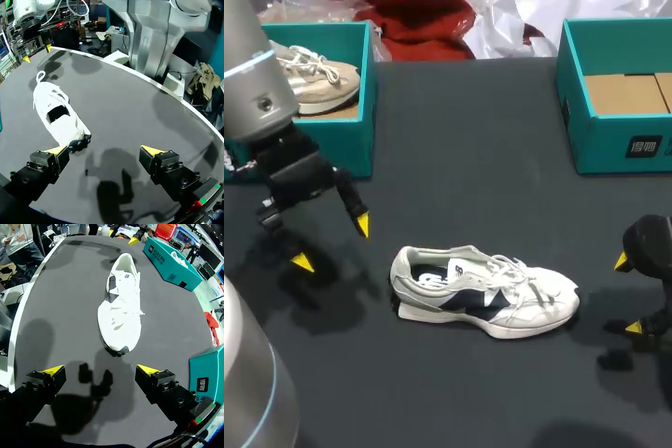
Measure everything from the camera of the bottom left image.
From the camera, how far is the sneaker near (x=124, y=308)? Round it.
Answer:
22 centimeters
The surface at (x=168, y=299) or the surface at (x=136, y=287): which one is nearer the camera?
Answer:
the surface at (x=136, y=287)
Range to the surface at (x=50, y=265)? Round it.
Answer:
32 centimeters
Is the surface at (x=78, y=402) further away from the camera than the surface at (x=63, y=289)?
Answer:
no
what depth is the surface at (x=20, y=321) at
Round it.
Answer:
22 centimeters
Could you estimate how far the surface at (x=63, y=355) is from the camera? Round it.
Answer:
23 centimeters
